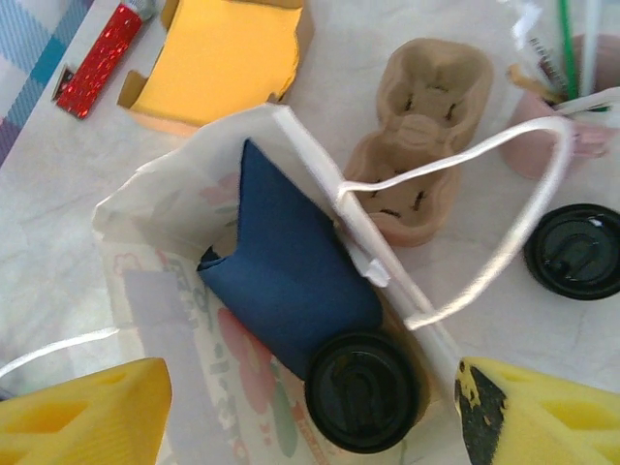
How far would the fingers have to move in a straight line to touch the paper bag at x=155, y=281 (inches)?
About 6.3 in straight-line.
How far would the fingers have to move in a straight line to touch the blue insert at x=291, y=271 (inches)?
About 6.2 in straight-line.
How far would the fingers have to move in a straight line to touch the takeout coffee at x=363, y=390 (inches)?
About 8.4 in straight-line.
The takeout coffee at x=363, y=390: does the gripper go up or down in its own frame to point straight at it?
Move the gripper down.
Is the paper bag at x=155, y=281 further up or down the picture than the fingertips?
In the picture, the paper bag at x=155, y=281 appears further up.
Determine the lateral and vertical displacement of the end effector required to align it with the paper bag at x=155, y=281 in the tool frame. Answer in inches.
The alignment correction needed for the paper bag at x=155, y=281 in gripper coordinates is 3.6 in to the left and 2.1 in down.
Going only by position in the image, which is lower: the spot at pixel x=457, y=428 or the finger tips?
The spot at pixel x=457, y=428 is lower in the image.
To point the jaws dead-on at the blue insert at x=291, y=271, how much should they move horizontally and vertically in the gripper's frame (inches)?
It's 0.5 in to the left and 2.4 in down.
